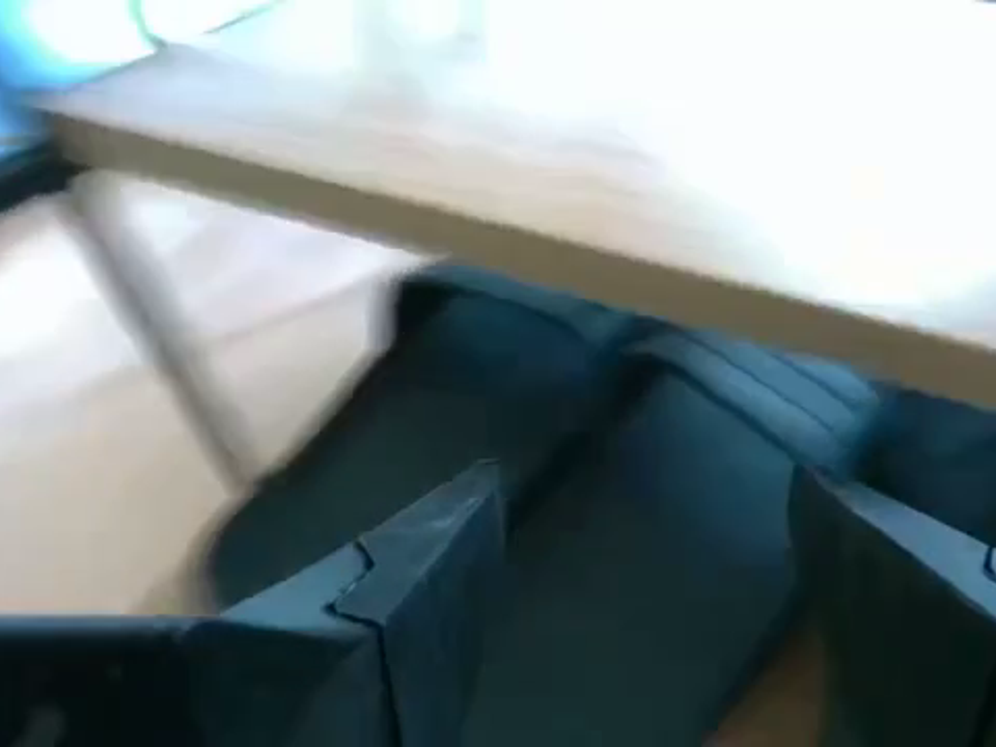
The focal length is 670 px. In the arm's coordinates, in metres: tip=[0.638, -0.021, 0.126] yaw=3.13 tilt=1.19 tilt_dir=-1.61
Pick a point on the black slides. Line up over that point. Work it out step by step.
Black slides: pixel (606, 488)
Where the gripper would land: (608, 715)
Error right in the picture: about 0.000 m
Error up in the picture: about 0.067 m
Picture right, in the arm's axes = (cos(yaw), sin(yaw)) = (cos(3.13), sin(3.13)) = (-1.000, 0.012)
Picture up, in the arm's axes = (-sin(yaw), cos(yaw)) = (-0.012, -1.000)
Move = error right * picture right + error up * picture up = 0.000 * (-1.000, 0.012) + 0.067 * (-0.012, -1.000) = (-0.001, -0.067) m
Target = tip + move = (0.638, -0.021) + (-0.001, -0.067) = (0.637, -0.088) m
Length of the move = sqrt((-0.001)^2 + (-0.067)^2) = 0.067 m
Lined up before moving (within 0.02 m)? 0.067 >= 0.02, so no
